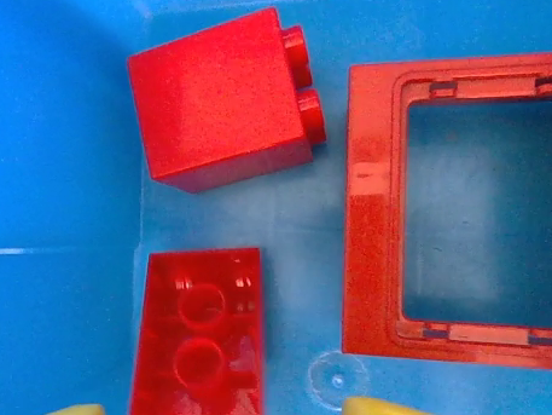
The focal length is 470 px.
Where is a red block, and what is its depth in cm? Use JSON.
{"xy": [222, 98], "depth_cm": 11.1}
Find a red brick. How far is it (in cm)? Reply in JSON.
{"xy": [198, 346], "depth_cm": 11.9}
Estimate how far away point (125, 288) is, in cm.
14.0
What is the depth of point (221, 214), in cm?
14.3
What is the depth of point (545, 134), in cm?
11.8
